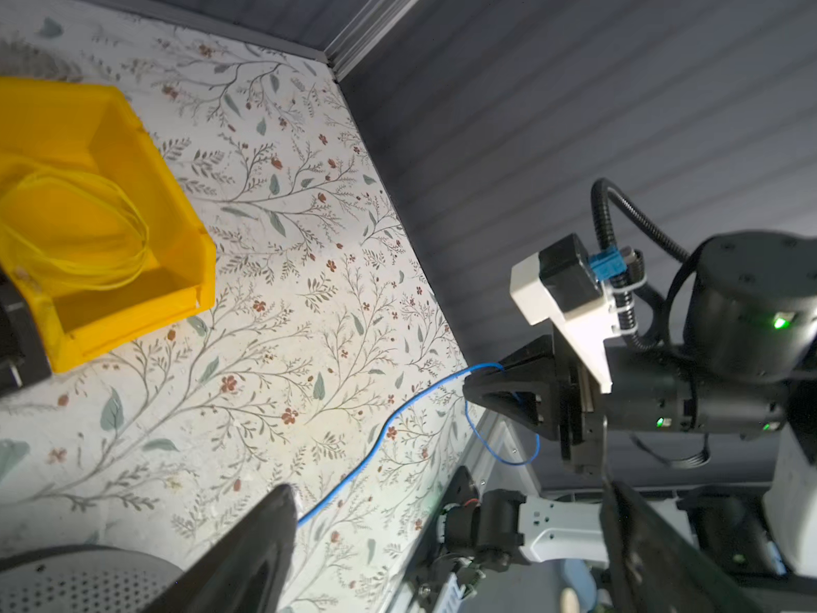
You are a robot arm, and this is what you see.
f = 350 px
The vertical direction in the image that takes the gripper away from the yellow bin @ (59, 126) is down.
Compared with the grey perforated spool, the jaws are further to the right in the image.
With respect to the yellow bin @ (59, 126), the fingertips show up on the right side of the frame.
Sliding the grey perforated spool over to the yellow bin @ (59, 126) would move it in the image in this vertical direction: up.
